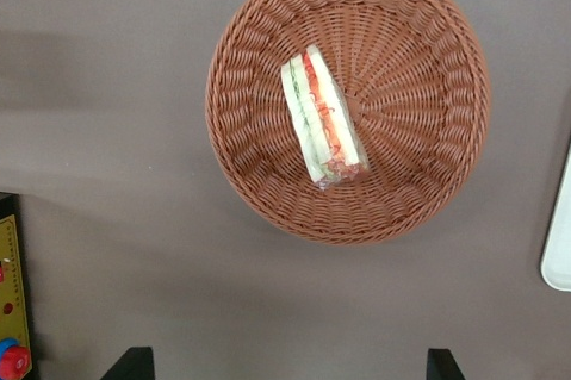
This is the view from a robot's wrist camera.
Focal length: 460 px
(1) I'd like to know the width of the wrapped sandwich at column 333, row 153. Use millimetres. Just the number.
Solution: 52
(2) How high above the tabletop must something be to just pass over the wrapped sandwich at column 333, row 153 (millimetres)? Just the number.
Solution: 129
